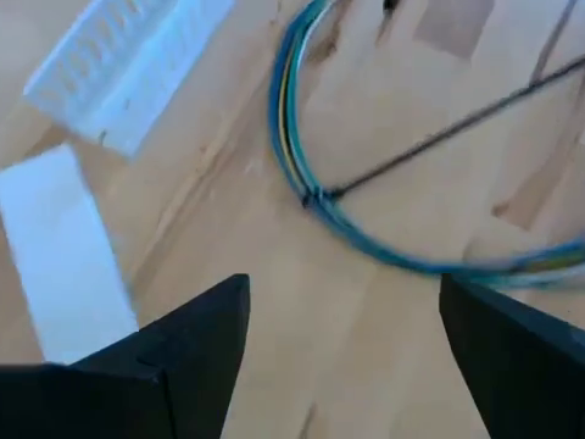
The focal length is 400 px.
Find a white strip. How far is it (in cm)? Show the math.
Location: (82, 312)
Edge pixels: (19, 270), (107, 239)
Size in pixels = sqrt((107 - 19)^2 + (270 - 239)^2) = 93 px
Physical size: about 5.5 cm
Distance = focal length * physical size / size in pixels = 400 * 5.5 / 93 = 23.7 cm
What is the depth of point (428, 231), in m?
0.247
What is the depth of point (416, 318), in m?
0.233
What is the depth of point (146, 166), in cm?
25.9
